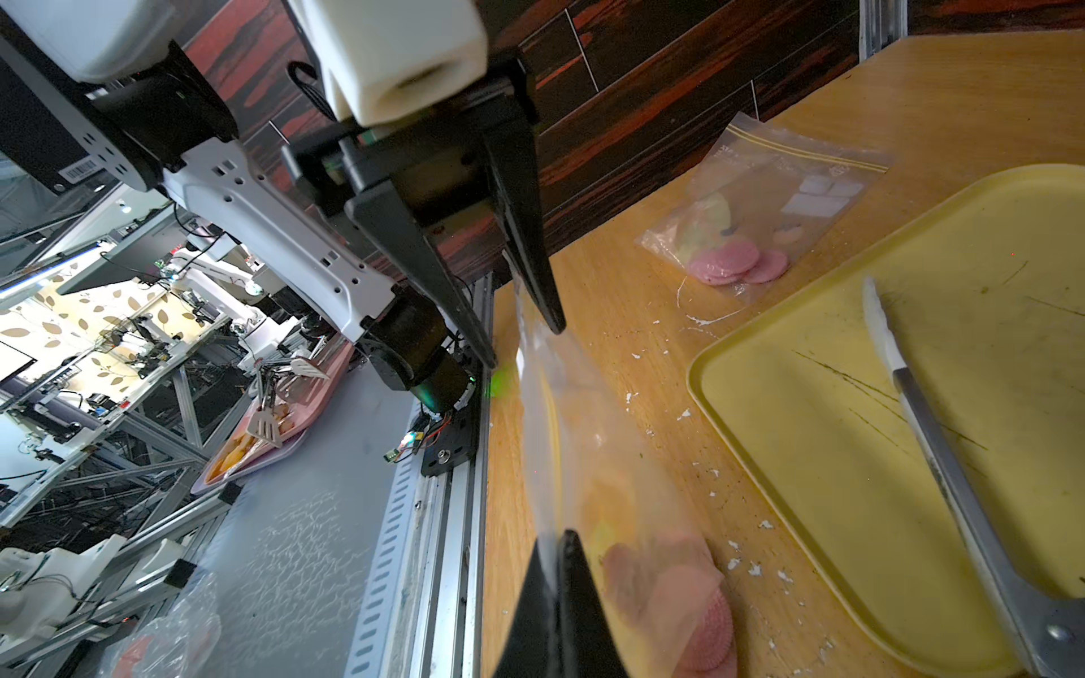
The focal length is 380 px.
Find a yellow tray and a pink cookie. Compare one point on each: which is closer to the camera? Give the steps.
Yellow tray: at (981, 272), depth ≈ 26.2 cm
Pink cookie: at (770, 266), depth ≈ 36.9 cm
Depths: 26.2 < 36.9
Answer: yellow tray
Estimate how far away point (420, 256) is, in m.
0.158
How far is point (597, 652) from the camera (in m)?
0.061
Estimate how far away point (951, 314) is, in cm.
25.3
